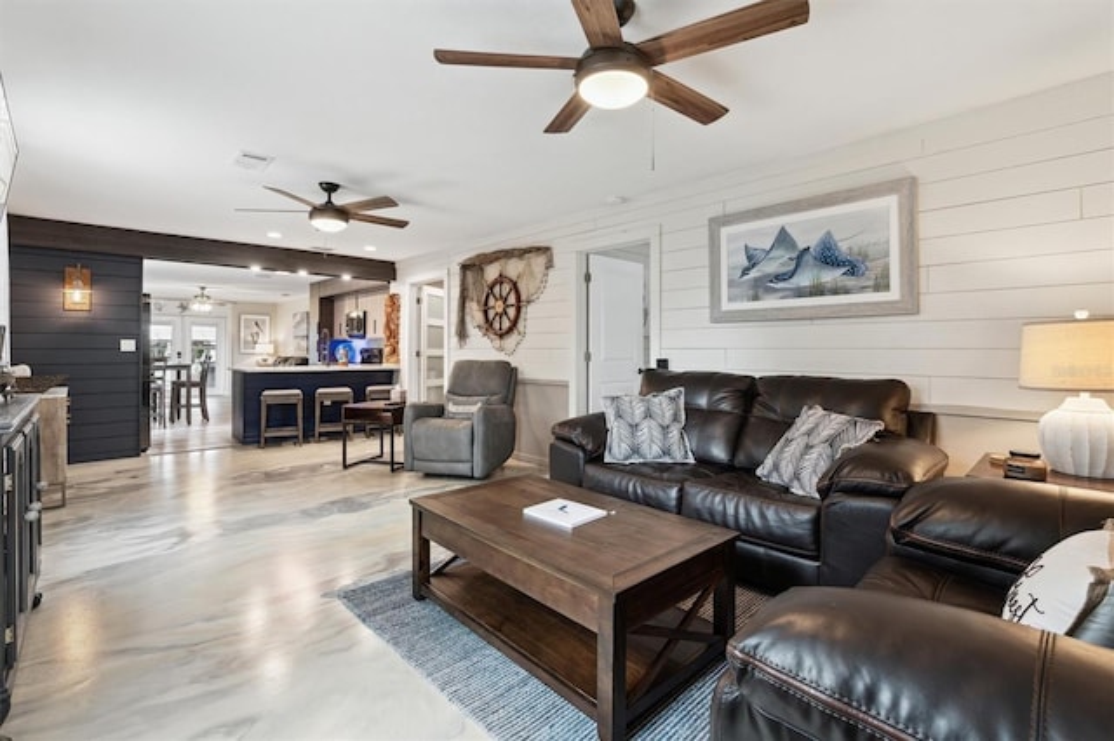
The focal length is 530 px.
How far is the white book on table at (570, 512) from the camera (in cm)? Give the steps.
Endpoints: (522, 510), (608, 513)
Actual size ~ 34.4 cm
Size in pixels = sqrt((608 - 522)**2 + (513 - 510)**2) = 86 px
Depth = focal length * actual size / size in pixels = 530 * 34.4 / 86 = 212.0 cm
